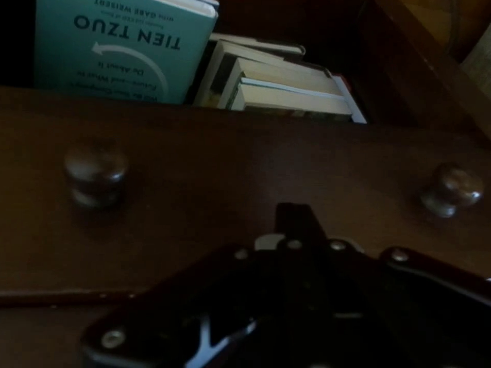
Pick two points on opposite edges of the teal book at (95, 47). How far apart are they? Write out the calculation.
Actual size ~ 16.1 cm
Opposite edges: (35, 45), (203, 51)
Size in pixels = sqrt((203 - 35)**2 + (51 - 45)**2) = 168 px
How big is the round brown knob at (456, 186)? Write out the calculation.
Actual size ~ 2.9 cm
Opposite edges: (439, 216), (466, 170)
Size in pixels = sqrt((466 - 439)**2 + (216 - 170)**2) = 53 px
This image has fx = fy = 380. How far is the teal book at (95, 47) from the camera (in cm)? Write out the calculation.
Distance = focal length * actual size / size in pixels = 380 * 16.1 / 168 = 36.4 cm
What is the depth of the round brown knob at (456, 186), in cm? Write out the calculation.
Distance = focal length * actual size / size in pixels = 380 * 2.9 / 53 = 20.8 cm
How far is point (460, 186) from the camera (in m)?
0.204
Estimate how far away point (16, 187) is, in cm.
16.4
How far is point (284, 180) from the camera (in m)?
0.207
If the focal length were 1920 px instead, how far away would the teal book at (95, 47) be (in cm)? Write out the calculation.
Distance = focal length * actual size / size in pixels = 1920 * 16.1 / 168 = 184.0 cm
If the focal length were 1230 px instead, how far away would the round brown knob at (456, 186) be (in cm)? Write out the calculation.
Distance = focal length * actual size / size in pixels = 1230 * 2.9 / 53 = 67.3 cm
